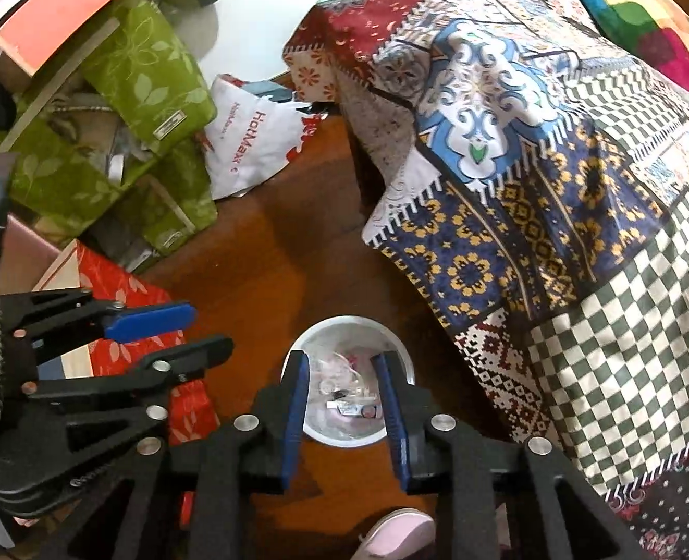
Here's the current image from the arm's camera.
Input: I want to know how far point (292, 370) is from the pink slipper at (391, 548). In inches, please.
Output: Just about 19.4 inches.
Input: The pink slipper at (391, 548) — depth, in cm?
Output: It's 37.8 centimetres away.
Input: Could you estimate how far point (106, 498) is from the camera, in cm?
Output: I'd estimate 4.4 centimetres.
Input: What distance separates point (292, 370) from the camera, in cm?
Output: That's 10.7 centimetres.
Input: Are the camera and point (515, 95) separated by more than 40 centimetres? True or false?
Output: false
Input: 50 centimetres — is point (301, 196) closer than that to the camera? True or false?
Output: false
